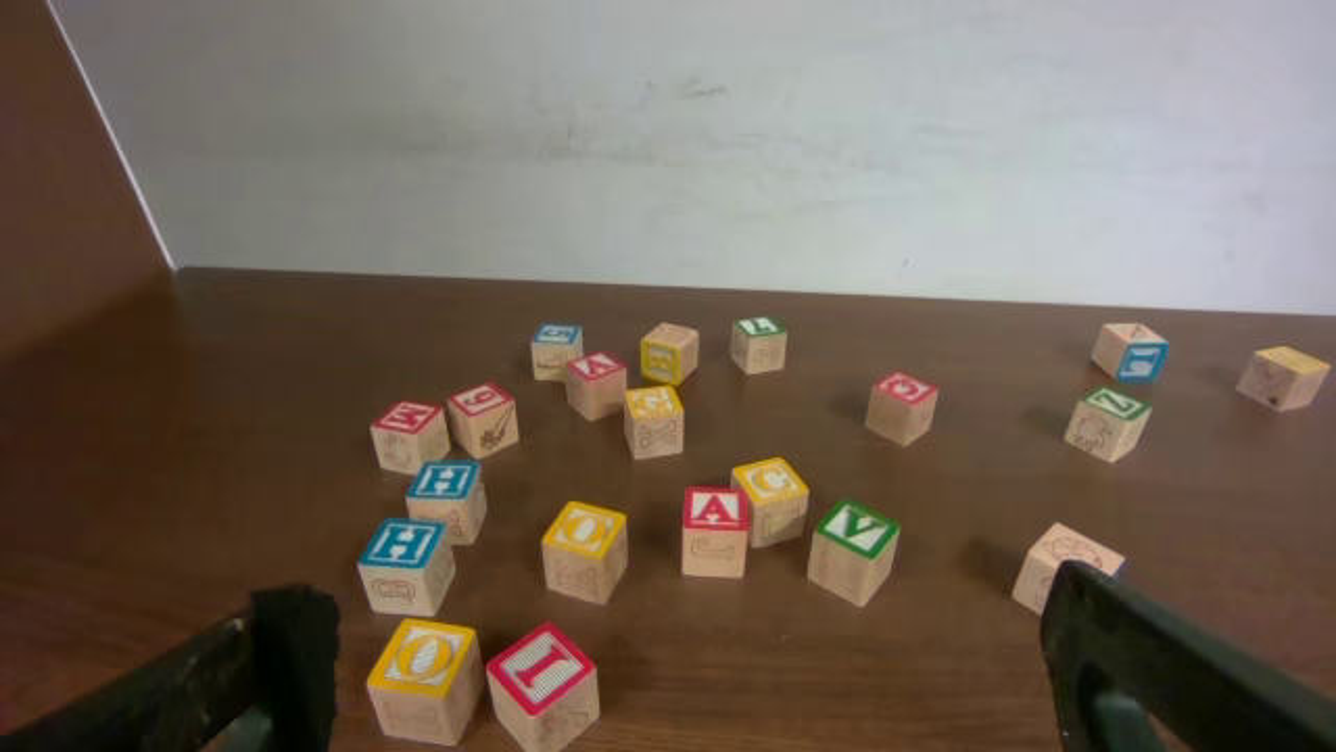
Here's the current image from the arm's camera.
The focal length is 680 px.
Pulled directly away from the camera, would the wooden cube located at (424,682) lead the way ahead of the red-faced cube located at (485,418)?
no
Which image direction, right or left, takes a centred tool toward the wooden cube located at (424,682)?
left
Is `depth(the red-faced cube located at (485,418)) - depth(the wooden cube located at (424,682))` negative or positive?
positive
